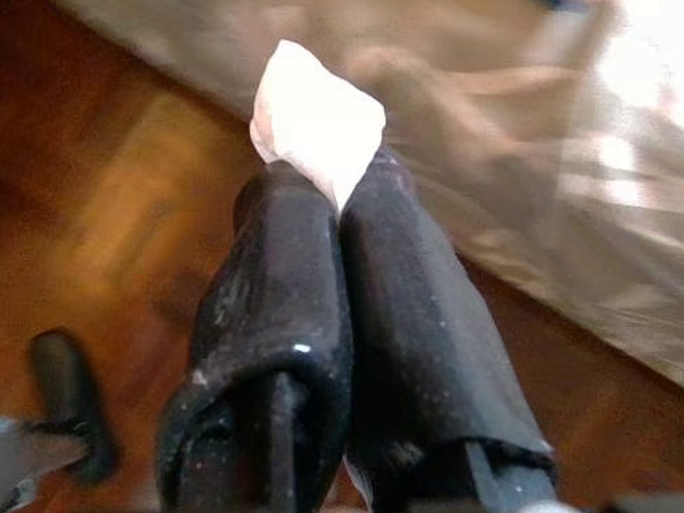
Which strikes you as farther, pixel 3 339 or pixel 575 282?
pixel 3 339

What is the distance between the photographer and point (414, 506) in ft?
0.175

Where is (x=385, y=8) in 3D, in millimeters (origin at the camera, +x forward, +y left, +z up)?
(230, -18, 107)

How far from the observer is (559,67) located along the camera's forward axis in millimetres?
233

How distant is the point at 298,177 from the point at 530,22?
0.192 m

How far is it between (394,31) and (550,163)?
96mm

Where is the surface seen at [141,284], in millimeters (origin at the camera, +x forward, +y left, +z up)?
(667, 256, -35)

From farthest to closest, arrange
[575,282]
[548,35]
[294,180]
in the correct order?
[575,282]
[548,35]
[294,180]

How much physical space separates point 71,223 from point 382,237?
0.708 meters

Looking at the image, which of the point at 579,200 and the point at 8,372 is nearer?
the point at 579,200

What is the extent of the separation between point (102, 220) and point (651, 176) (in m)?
0.613

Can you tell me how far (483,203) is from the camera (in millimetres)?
310

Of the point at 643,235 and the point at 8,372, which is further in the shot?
the point at 8,372

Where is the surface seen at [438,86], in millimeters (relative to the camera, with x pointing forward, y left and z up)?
(245, -43, 77)

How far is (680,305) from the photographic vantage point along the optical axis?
1.057ft

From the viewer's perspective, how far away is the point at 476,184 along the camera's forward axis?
28.6 cm

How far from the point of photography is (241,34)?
0.256 metres

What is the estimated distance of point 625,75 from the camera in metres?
0.236

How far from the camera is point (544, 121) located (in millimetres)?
245

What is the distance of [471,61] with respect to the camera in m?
0.234

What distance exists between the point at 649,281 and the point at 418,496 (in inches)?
11.68

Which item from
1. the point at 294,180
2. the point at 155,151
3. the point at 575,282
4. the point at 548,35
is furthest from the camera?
the point at 155,151
